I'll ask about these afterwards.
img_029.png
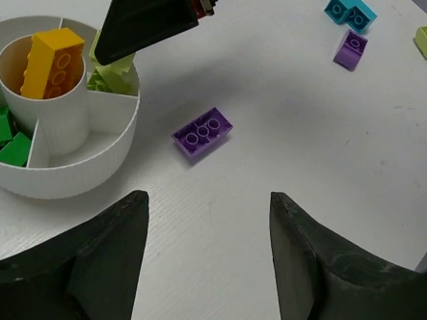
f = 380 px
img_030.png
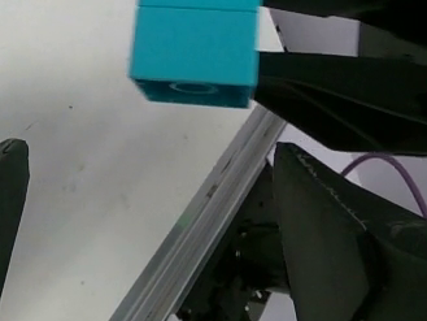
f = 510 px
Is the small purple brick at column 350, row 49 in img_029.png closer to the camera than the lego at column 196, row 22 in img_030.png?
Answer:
nope
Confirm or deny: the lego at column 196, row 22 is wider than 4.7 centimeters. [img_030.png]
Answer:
nope
